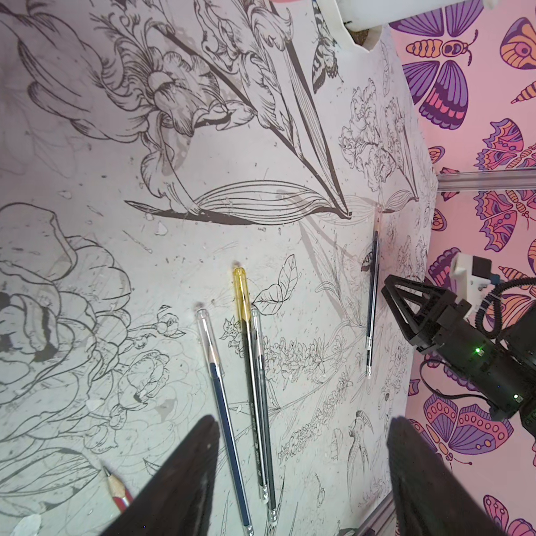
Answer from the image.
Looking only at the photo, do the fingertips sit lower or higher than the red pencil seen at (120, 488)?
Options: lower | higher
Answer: higher
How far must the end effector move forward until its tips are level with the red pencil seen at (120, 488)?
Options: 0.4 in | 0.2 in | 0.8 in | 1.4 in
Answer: 1.4 in
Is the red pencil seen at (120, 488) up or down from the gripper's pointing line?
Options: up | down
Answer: down
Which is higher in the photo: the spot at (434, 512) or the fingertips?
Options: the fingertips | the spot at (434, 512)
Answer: the fingertips
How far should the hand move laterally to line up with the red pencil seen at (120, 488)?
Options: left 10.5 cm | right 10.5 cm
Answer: left 10.5 cm
